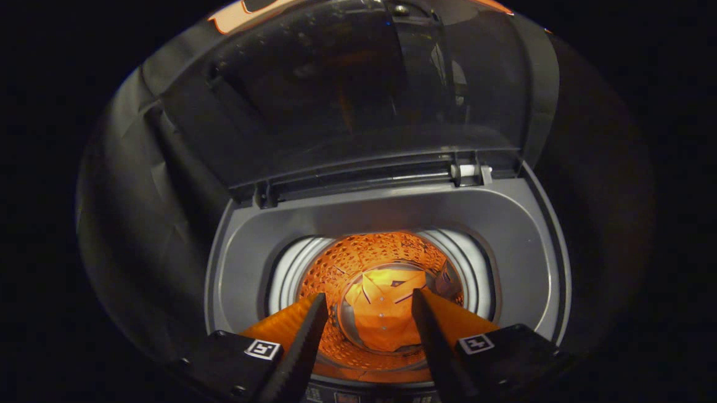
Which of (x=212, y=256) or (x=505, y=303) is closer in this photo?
(x=505, y=303)

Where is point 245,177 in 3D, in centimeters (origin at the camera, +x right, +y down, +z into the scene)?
(-13.7, -3.5, 21.8)

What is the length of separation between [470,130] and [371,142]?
0.303 ft

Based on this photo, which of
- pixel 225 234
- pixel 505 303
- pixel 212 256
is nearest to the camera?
pixel 505 303

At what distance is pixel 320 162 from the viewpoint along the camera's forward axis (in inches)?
7.85

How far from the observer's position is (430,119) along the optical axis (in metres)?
0.151

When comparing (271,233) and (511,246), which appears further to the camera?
(271,233)

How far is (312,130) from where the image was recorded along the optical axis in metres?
0.170

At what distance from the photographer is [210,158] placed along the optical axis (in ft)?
0.635

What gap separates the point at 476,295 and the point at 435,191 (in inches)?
5.54

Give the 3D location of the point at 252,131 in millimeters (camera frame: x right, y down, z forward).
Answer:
(-104, -81, 169)

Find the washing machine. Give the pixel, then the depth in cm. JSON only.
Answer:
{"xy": [393, 212], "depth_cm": 21.2}

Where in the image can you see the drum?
[375, 252]

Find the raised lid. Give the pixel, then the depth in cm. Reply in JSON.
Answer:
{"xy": [362, 92], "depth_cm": 13.8}

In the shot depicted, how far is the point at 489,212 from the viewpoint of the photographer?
0.172 m

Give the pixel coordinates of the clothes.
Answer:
(383, 313)

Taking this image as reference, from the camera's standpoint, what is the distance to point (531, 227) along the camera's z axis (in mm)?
123

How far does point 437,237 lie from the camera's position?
0.749 ft

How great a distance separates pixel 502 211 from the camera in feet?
0.517

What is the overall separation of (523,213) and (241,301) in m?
0.319

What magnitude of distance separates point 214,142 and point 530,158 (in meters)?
0.342
